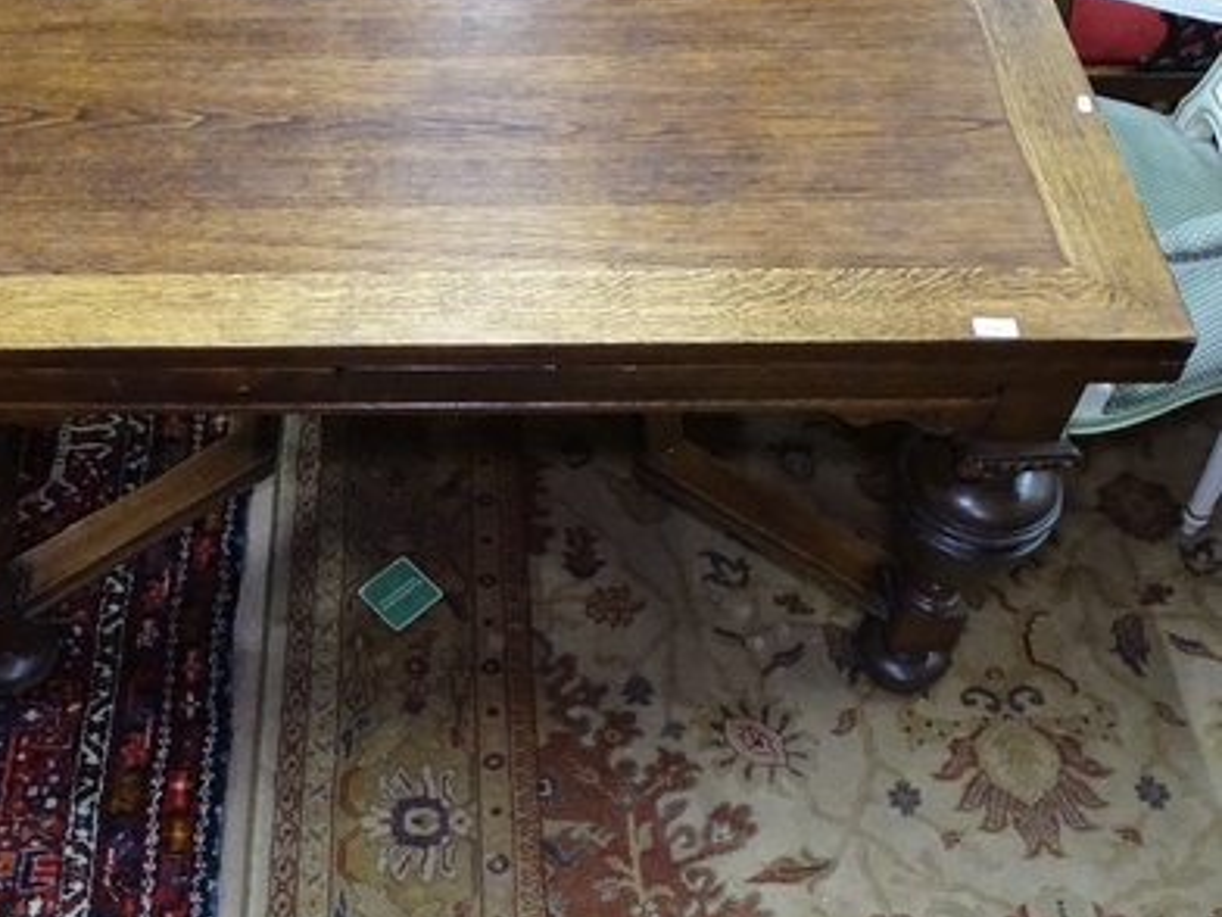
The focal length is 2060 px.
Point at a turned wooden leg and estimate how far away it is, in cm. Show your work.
Location: (955, 544)
Edge pixels: (877, 684), (1011, 447)
Size in the image = √((1011 - 877)² + (684 - 447)²) = 272 px
Real size ≈ 30.9 cm
Distance = focal length × real size / size in the image = 2060 × 30.9 / 272 = 234.0 cm
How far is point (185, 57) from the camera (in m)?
2.370
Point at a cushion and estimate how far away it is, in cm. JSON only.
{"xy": [1105, 14], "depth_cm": 316.9}
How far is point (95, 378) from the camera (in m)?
2.154
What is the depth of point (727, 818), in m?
2.549
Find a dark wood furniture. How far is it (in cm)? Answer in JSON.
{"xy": [459, 166], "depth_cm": 224.9}
